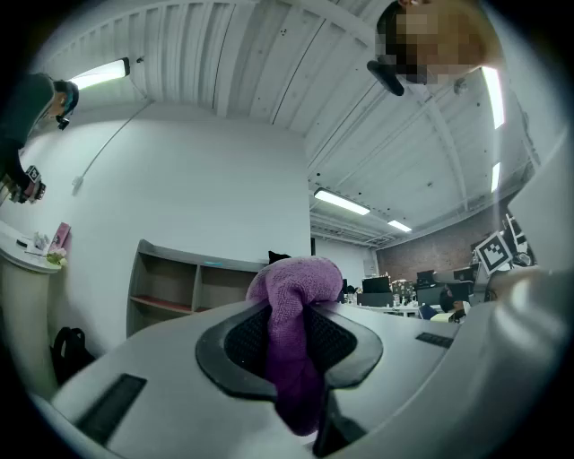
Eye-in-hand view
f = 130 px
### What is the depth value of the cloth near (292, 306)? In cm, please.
8.2 cm

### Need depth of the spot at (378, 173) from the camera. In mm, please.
1971 mm

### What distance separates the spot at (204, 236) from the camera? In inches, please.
27.3 in

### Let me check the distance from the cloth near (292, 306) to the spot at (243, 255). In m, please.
0.716 m

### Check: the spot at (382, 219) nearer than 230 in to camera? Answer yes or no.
Yes

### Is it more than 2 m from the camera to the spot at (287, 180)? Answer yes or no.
No

